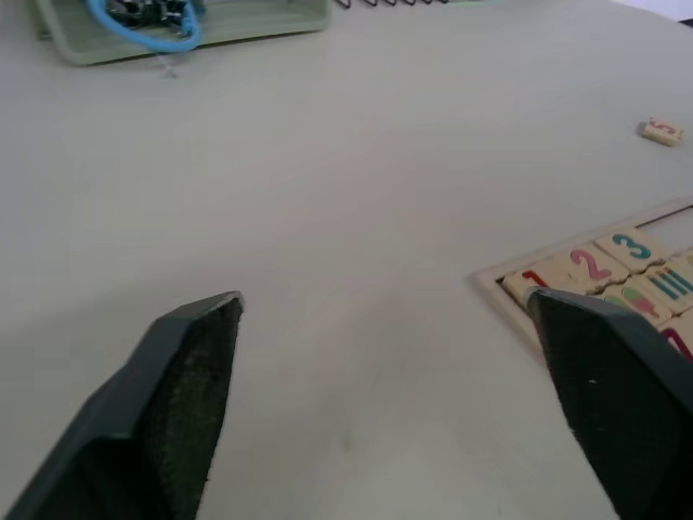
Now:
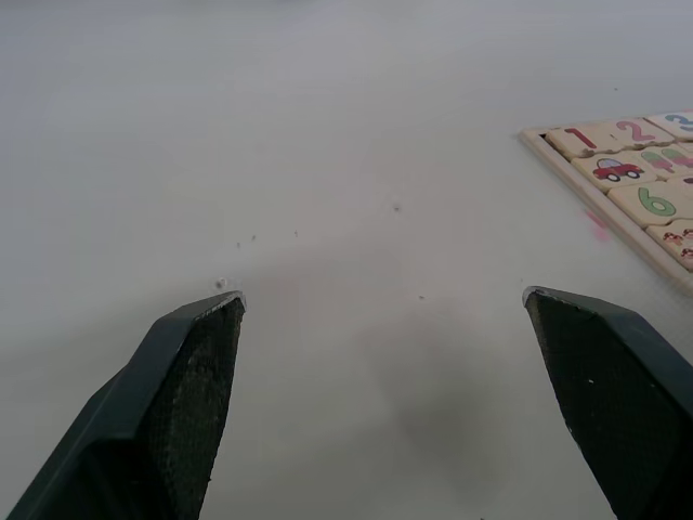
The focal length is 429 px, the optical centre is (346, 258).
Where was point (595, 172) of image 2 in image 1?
hidden
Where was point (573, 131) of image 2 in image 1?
[531, 275]
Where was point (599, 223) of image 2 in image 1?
hidden
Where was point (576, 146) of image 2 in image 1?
hidden
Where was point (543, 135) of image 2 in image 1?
[499, 281]
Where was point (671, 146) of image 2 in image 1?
[628, 283]
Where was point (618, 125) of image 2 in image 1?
[572, 256]
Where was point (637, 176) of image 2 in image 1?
hidden
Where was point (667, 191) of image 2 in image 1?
hidden
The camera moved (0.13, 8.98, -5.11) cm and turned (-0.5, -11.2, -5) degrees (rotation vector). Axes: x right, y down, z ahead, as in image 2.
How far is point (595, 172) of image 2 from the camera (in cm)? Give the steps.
In image 1: hidden, so can't triangulate
Depth by eye: about 21.8 cm
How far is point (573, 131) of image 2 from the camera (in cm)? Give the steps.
In image 1: (531, 275)
Lens distortion: small
Without the rotation = (531, 275) rotated by (0.5, 11.2, 5) degrees = (639, 295)
Shift in y = 295 - 131 = 164 px
Pixels from centre = 295 - 258 = 37 px
Depth = (focal length * move down - pixels from centre * move ahead) / shift = (429 * 8.98 - 37 * (-5.11)) / 164 = (3852.42 - (-189.07)) / 164 = 4041.49 / 164 = 24.6 cm
